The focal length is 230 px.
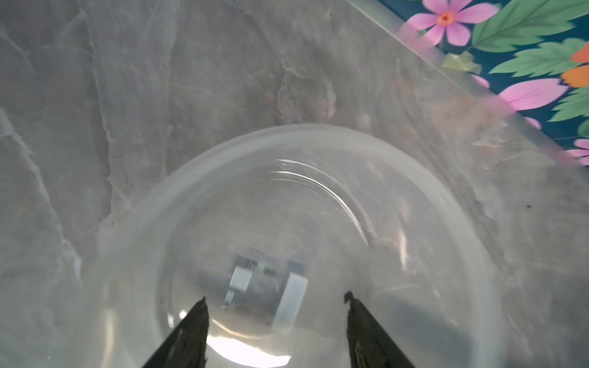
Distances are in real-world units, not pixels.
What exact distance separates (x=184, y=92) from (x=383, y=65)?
157mm

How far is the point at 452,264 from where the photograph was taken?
0.676 feet

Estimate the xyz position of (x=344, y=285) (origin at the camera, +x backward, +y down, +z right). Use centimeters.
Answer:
(-17.1, 7.0, 3.6)

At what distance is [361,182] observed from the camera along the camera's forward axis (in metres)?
0.180

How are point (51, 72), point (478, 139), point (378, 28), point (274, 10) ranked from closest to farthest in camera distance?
point (51, 72) < point (274, 10) < point (378, 28) < point (478, 139)

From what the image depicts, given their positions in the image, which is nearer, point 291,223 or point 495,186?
point 291,223

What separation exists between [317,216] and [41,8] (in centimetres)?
20.0

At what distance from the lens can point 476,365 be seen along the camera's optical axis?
0.686 feet

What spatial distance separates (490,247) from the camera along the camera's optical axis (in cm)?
22.2

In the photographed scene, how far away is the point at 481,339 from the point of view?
0.212 m

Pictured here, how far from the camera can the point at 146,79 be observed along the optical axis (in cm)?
13.5

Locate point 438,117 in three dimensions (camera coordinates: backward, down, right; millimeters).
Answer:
(-210, -55, 127)

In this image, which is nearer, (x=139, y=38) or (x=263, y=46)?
(x=139, y=38)

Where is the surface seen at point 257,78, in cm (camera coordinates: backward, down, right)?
(-15.8, -6.8, -2.6)

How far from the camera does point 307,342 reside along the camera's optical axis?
0.160m

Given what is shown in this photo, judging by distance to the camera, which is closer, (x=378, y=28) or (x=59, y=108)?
(x=59, y=108)

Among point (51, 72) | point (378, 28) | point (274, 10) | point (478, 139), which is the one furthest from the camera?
point (478, 139)

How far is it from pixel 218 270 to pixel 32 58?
0.152 metres

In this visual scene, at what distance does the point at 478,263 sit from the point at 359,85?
0.601ft

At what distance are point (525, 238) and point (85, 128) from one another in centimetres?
37.0

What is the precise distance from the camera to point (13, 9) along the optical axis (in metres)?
0.116

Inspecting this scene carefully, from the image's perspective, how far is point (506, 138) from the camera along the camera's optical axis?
9.33 inches

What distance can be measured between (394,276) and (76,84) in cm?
24.3
